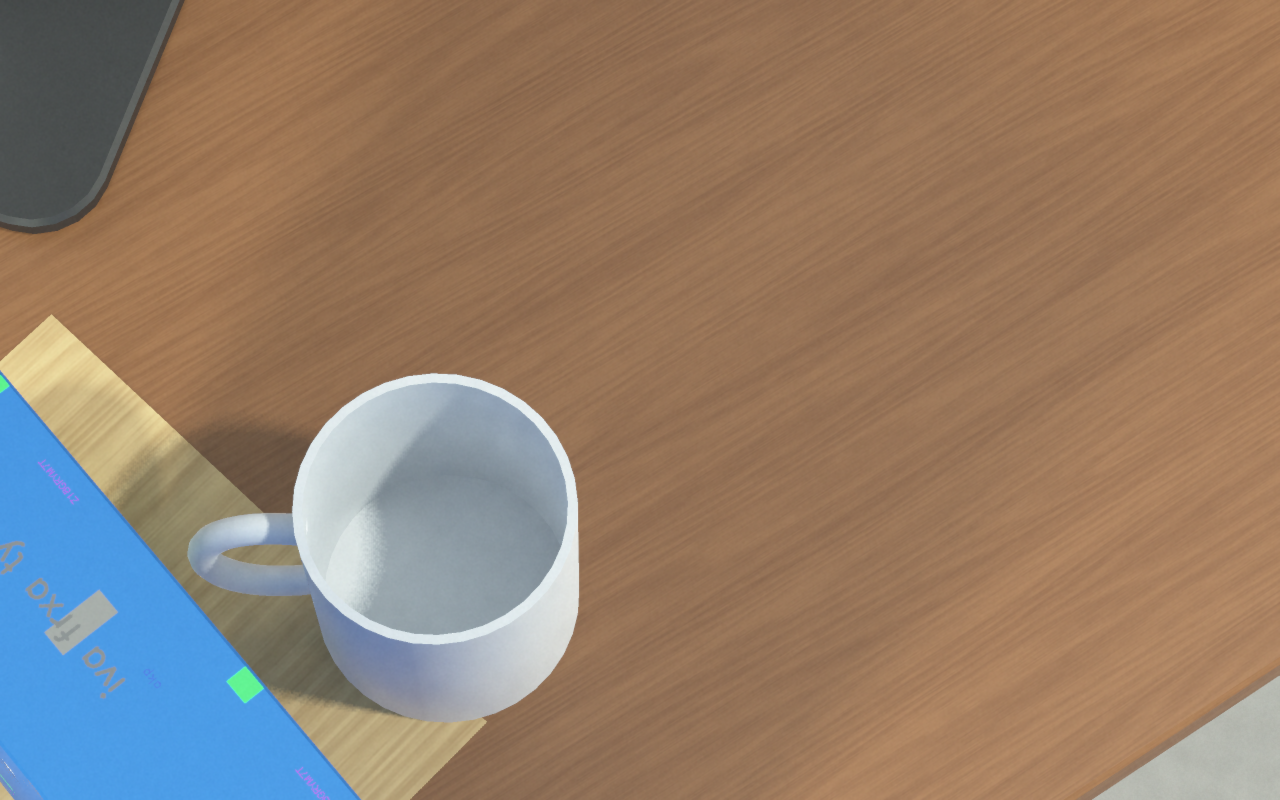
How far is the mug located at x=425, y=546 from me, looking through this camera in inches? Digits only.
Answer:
44
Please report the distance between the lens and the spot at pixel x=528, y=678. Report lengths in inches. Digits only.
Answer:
43
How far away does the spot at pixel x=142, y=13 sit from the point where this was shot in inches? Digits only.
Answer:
46
